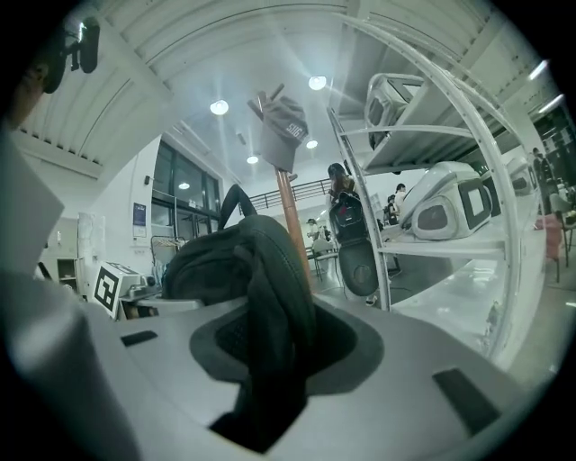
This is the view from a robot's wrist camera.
Q1. What's the distance from my viewpoint to the point at <191, 131>?
a. 1.26 m
b. 3.05 m
c. 1.96 m
d. 0.81 m
A1. b

Q2. quick check: the grey cap located at <283, 131> or the point at <248, 172> closer to cam?
a. the grey cap located at <283, 131>
b. the point at <248, 172>
A2. a

Q3. What's the camera's distance to the point at <243, 132>?
a. 6.12 m
b. 3.92 m
c. 9.55 m
A3. b

Q4. Distance of the point at <220, 130> from the lens?
a. 3.55 m
b. 2.25 m
A4. a

